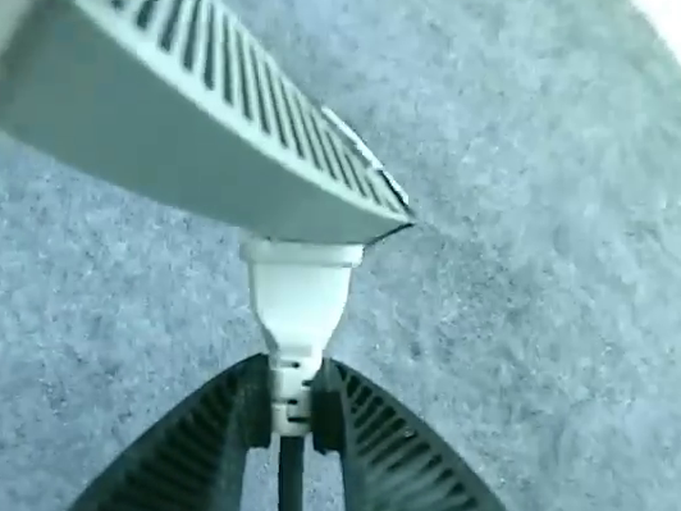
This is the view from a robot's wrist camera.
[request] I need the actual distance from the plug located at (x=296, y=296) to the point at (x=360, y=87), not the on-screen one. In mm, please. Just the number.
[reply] 144
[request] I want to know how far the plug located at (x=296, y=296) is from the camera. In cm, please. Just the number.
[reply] 11.5
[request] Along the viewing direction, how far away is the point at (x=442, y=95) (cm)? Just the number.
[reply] 24.1
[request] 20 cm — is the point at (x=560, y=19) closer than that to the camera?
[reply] No.
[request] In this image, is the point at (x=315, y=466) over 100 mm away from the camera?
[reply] Yes.
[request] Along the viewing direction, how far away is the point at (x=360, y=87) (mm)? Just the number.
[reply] 235
